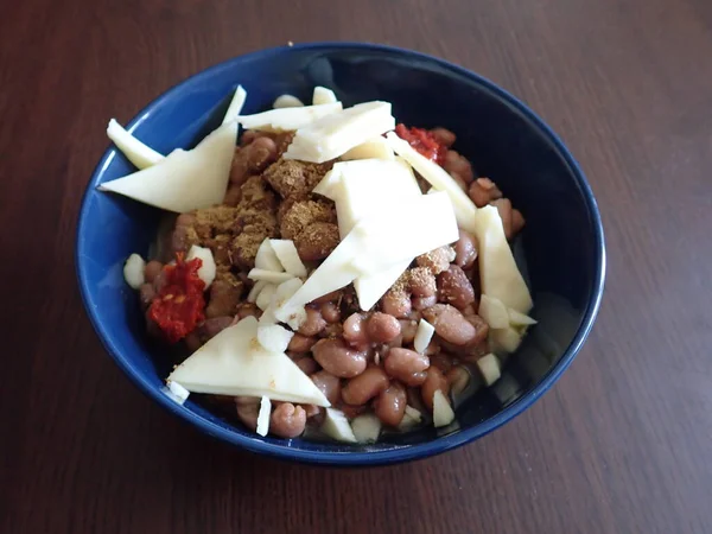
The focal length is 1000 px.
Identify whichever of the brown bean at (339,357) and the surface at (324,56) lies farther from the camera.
the surface at (324,56)
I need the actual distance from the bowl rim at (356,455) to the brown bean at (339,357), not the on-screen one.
3.5cm
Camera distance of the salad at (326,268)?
28.7cm
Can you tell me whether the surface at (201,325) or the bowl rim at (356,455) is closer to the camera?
the bowl rim at (356,455)
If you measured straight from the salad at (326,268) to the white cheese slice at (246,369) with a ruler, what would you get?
3.7cm
